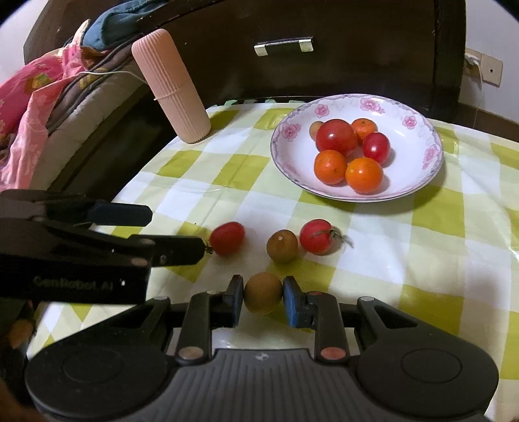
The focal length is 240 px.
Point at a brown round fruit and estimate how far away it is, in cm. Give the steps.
Position in the image: (282, 246)
Opposite edges: (269, 256), (296, 237)
Size in the image = √((296 - 269)² + (256 - 237)²) = 33 px
True size ≈ 2.7 cm
Depth = focal length · true size / size in the image = 240 · 2.7 / 33 = 19.6 cm
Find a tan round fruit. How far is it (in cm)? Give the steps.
Position in the image: (263, 293)
Opposite edges: (263, 272), (263, 312)
Size in the image = 312 - 272 = 40 px
True size ≈ 2.3 cm
Depth = focal length · true size / size in the image = 240 · 2.3 / 40 = 13.8 cm
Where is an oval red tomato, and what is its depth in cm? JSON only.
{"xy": [227, 237], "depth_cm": 20.6}
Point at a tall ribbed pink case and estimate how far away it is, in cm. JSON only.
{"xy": [172, 88], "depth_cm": 27.5}
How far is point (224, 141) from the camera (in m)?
0.330
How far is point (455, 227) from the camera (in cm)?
16.6
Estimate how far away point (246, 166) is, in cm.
28.6
